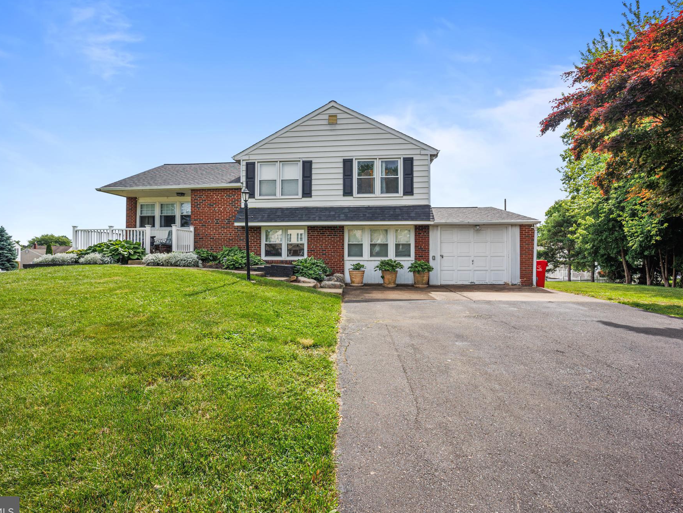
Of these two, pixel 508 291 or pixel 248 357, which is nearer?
pixel 248 357

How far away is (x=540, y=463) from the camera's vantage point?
2467 millimetres

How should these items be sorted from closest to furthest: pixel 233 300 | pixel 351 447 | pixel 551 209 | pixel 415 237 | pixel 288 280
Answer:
1. pixel 351 447
2. pixel 233 300
3. pixel 288 280
4. pixel 415 237
5. pixel 551 209

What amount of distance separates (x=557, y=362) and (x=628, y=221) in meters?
21.3

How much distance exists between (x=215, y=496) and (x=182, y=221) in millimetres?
15346

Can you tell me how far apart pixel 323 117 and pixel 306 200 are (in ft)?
11.6

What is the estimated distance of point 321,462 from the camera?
92.7 inches

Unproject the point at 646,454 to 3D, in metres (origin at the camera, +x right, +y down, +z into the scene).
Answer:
(2.30, 1.50, 2.62)

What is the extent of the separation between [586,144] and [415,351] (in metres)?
9.40

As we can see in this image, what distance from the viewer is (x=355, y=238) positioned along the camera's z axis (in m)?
13.9

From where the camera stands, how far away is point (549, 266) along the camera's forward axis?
151ft

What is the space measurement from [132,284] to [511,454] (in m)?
7.61

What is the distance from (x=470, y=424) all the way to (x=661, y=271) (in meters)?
29.1

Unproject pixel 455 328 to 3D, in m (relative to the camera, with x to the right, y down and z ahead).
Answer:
(2.07, 1.32, 6.24)

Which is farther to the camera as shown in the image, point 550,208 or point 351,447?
point 550,208

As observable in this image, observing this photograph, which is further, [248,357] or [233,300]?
[233,300]

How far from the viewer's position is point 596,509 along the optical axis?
6.71 feet

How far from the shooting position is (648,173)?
10524 mm

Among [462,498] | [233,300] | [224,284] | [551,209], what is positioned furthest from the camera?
[551,209]

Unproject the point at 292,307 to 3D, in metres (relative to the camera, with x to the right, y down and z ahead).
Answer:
(-1.02, 1.05, 6.85)

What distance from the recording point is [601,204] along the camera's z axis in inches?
910

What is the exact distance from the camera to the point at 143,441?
2511 millimetres

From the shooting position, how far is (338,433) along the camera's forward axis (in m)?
2.78
